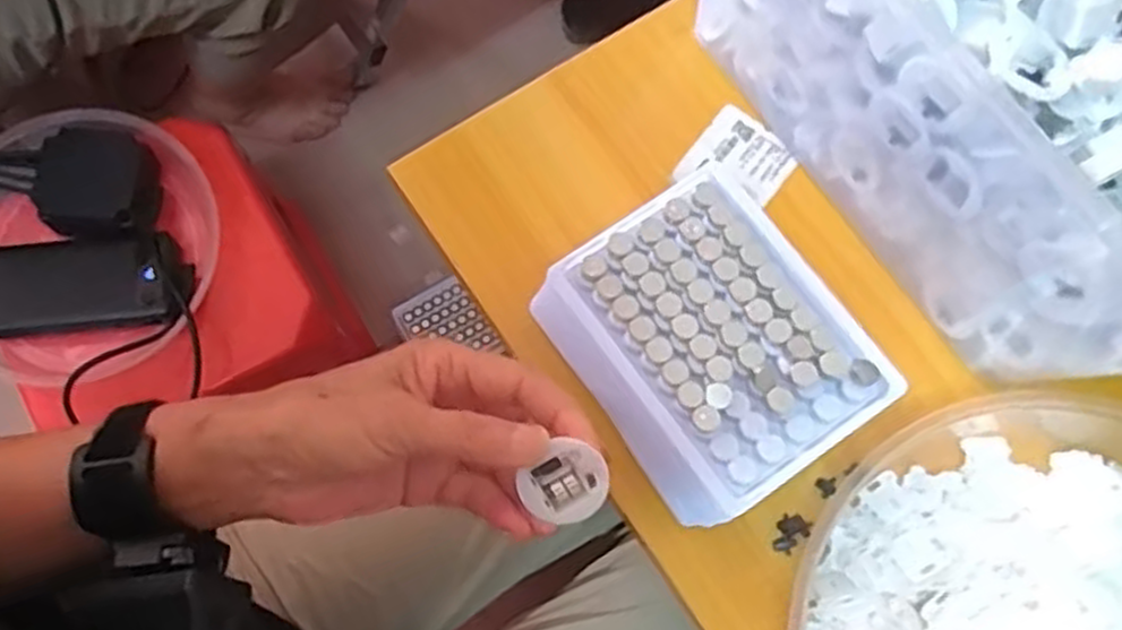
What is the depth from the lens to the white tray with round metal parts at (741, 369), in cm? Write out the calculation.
Edge pixels: (622, 219), (807, 467)
Physical size across the line of sight ≈ 14.2 cm
Size in pixels = √((807 − 622)² + (467 − 219)²) = 309 px
Focal length ≈ 820 px
Distance from the camera = focal length × physical size ÷ size in pixels = 820 × 14.2 ÷ 309 = 37.7 cm
